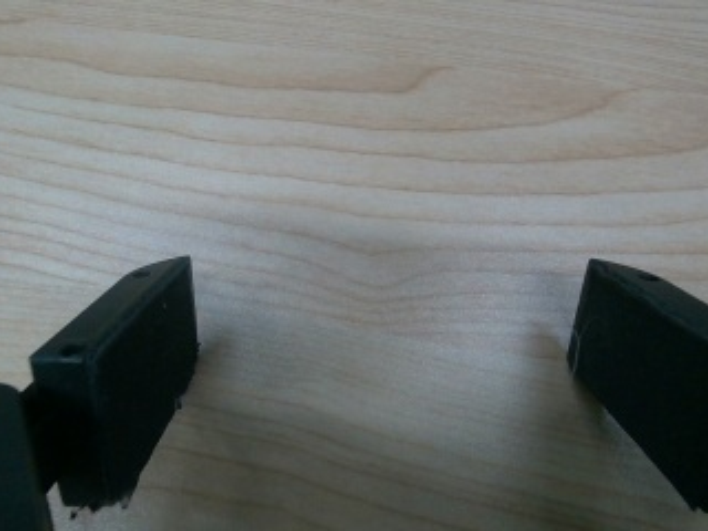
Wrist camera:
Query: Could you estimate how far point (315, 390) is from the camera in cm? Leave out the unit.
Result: 10.4
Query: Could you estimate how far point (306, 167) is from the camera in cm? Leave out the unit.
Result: 12.7
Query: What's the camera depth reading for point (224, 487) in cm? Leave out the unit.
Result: 9.6
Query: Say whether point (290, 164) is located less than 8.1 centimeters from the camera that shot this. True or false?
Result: False
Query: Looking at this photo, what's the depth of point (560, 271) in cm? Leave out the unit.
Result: 11.6
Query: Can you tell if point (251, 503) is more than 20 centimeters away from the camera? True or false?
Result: False
